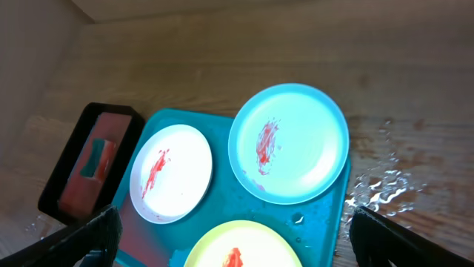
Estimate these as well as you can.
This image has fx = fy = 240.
### Right or left: which way to slide the gripper toward the light blue plate at (289, 136)? Reply in plain English.
Should be right.

### Are my finger tips less than 200 mm off from the turquoise tray at (155, 245)? Write 1 for yes and 0 for no.
0

### Distance the end effector must still advance to come level with the light blue plate at (289, 136)? Reply in plain English.
Roughly 275 mm.

